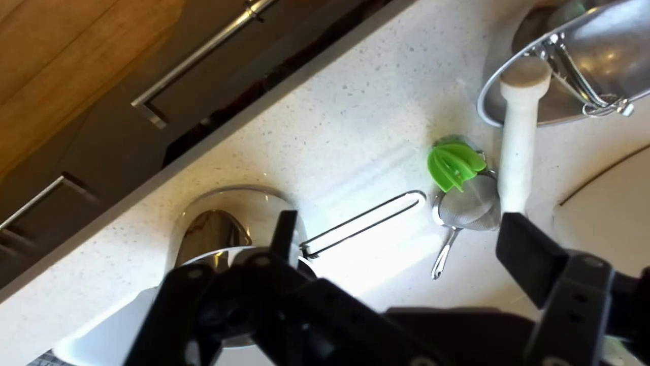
**I want to know how far the small strainer near (469, 206) is from the camera.**
From the look of it, the small strainer near (469, 206) is 48.1 cm from the camera.

**Tell me the distance from the viewpoint to the pot near (269, 211).**
The distance from the camera to the pot near (269, 211) is 40.0 cm.

**Estimate the camera's range to the shiny bowl near (604, 56).**
From the viewpoint of this photo, the shiny bowl near (604, 56) is 35.4 cm away.

**Give the depth of the point at (125, 258) relative to the camera.**
Relative to the camera, the point at (125, 258) sits at a depth of 45.1 cm.

**In this picture, how far from the camera is the point at (229, 248)?**
The point at (229, 248) appears at a camera distance of 33.6 cm.

